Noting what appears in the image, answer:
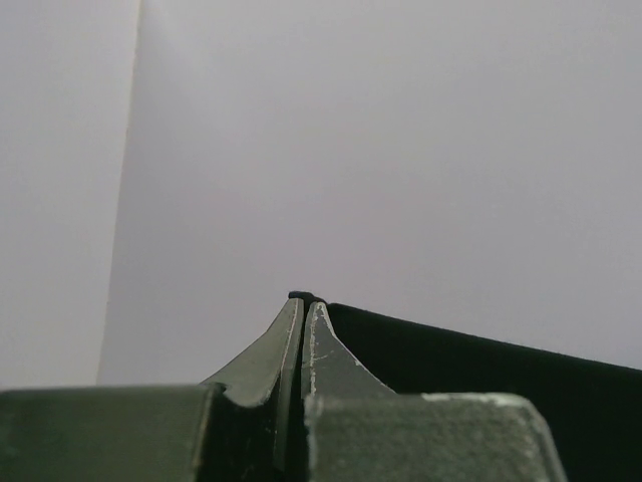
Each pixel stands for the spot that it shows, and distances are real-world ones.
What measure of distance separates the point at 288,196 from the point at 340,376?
1.987 ft

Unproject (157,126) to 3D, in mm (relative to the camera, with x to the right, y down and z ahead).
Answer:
(-277, -193, 635)

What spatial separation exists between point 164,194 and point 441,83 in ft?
1.65

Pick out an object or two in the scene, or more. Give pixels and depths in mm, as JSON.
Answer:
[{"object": "bare wall", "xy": [401, 152], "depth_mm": 672}]

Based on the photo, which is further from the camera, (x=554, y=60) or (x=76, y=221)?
(x=554, y=60)

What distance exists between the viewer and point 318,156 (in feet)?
2.17

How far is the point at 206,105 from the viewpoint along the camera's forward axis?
63.4cm

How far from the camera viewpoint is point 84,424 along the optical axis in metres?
0.03

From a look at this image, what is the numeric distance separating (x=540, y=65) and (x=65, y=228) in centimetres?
78.6

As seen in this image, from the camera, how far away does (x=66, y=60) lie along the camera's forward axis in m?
0.51

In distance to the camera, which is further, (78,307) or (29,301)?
(78,307)

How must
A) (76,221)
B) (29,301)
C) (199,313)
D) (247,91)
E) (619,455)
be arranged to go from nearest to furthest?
(619,455)
(29,301)
(76,221)
(247,91)
(199,313)

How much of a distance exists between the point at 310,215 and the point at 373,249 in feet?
0.42

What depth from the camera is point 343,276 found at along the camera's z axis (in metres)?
0.70

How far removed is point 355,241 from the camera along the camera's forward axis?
693 mm

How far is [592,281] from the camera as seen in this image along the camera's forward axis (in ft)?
2.33

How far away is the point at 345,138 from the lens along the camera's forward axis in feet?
2.17

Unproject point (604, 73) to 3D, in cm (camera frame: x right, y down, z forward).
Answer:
(46.8, -28.8, 65.4)
